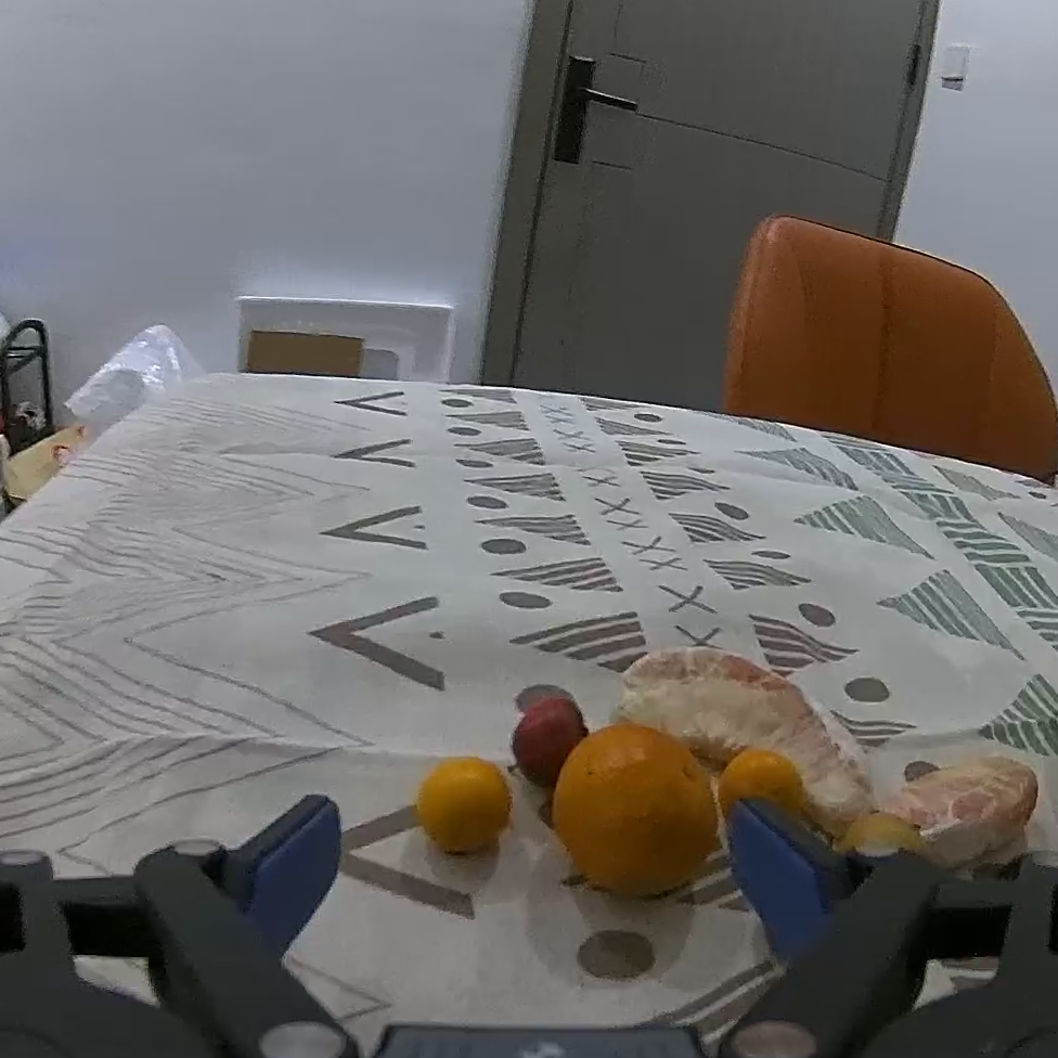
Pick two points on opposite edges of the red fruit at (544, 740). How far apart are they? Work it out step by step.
True size ≈ 2.4 cm
Edges: (523, 773), (571, 700)
Size in pixels = √((571 - 523)² + (773 - 700)²) = 87 px
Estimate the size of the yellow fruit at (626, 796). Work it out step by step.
True size ≈ 4.2 cm
Edges: (591, 735), (679, 885)
Size in pixels = √((679 - 591)² + (885 - 735)²) = 174 px
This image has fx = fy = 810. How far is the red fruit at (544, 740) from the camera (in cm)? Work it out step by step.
Distance from the camera = focal length · true size / size in pixels = 810 · 2.4 / 87 = 22.3 cm
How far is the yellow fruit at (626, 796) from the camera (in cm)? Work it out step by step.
Distance from the camera = focal length · true size / size in pixels = 810 · 4.2 / 174 = 19.6 cm
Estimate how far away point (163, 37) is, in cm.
119.1
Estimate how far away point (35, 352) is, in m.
1.439
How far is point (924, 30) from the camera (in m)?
1.313
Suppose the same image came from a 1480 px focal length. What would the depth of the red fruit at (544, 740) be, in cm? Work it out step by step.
Distance from the camera = focal length · true size / size in pixels = 1480 · 2.4 / 87 = 40.8 cm
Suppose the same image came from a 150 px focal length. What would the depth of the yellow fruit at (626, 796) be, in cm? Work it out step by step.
Distance from the camera = focal length · true size / size in pixels = 150 · 4.2 / 174 = 3.6 cm
